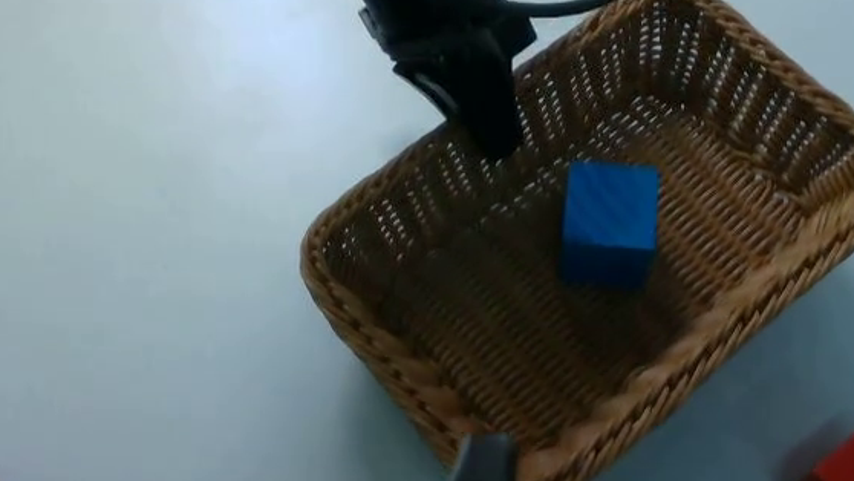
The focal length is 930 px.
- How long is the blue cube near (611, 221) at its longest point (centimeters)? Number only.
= 7.1
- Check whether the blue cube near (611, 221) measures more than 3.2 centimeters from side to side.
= Yes.
